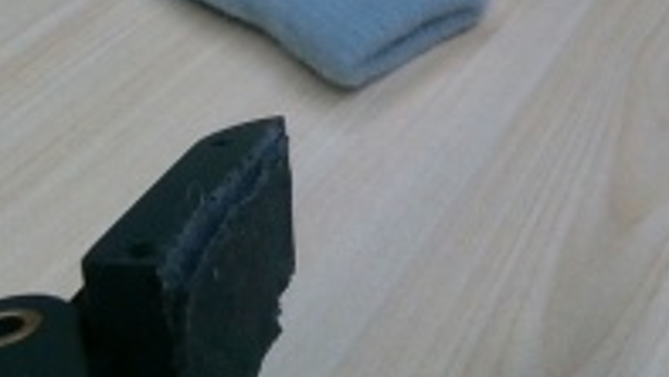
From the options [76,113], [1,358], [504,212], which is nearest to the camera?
[1,358]

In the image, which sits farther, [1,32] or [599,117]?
[1,32]

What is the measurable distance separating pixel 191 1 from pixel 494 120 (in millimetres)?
94

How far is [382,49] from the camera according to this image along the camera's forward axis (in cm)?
18.9

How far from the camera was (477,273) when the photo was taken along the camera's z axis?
16.2 centimetres

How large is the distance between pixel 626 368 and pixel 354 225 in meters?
0.066

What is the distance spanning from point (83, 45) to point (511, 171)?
0.118 meters

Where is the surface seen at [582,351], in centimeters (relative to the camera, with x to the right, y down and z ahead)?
(5.2, 3.4, 15.0)

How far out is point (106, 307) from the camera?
73mm

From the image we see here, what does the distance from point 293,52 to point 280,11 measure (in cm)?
1.1

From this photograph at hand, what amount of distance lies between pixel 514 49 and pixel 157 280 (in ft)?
0.519

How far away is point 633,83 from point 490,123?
46 millimetres

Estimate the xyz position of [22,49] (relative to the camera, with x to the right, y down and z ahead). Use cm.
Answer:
(-8.0, -3.7, 20.8)

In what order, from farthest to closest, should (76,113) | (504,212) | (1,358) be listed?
(76,113) → (504,212) → (1,358)

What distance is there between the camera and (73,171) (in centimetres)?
18.3

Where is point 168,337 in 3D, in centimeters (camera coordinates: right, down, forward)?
(-1.4, 1.3, 7.2)

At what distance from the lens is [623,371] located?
0.147m

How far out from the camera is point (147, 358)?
7.3 cm

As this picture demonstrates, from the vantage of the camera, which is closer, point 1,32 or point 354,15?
point 354,15

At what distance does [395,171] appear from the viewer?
0.180 metres

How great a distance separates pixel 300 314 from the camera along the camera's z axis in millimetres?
158

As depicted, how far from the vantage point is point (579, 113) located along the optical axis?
19.0 cm
